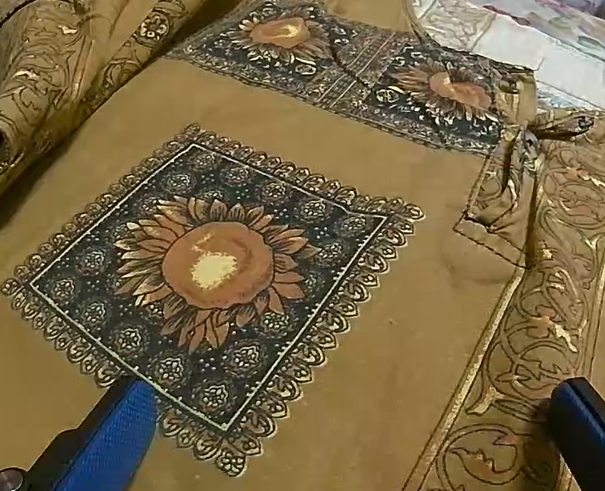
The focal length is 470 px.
<question>What's the z-distance of the brown garment at x=356, y=490 from the camera, in centimetres? Leave out the unit.</question>
<answer>10.9</answer>
<question>What's the z-distance of the point at x=82, y=272 from the camera, in centimetres? Leave out the unit.</question>
<answer>15.6</answer>
<question>What's the z-distance of the point at x=462, y=352 from the camera, in centimetres? Leave out the unit.</question>
<answer>13.3</answer>
<question>What's the z-distance of the point at x=212, y=149 from the camera, in centimetres? Leave out the unit.</question>
<answer>19.2</answer>
